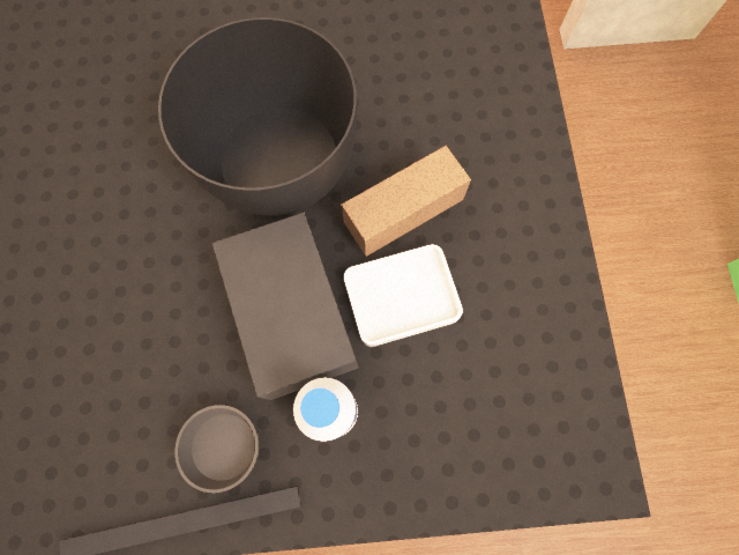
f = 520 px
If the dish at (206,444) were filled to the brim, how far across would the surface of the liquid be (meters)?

0.07

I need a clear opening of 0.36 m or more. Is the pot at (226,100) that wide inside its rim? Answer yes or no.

no

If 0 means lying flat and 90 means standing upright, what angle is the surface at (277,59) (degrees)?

81

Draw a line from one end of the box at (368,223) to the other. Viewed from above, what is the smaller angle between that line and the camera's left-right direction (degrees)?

31

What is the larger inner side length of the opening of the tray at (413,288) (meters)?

0.10

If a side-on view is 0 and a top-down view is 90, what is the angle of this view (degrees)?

74

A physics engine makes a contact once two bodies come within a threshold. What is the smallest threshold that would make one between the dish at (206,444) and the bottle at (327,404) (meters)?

0.04

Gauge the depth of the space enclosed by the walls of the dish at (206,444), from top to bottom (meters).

0.02

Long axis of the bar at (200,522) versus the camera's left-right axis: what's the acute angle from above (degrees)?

12

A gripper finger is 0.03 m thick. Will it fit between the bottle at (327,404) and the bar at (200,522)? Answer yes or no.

yes

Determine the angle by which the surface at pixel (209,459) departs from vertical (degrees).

90

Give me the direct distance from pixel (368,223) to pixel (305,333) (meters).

0.13

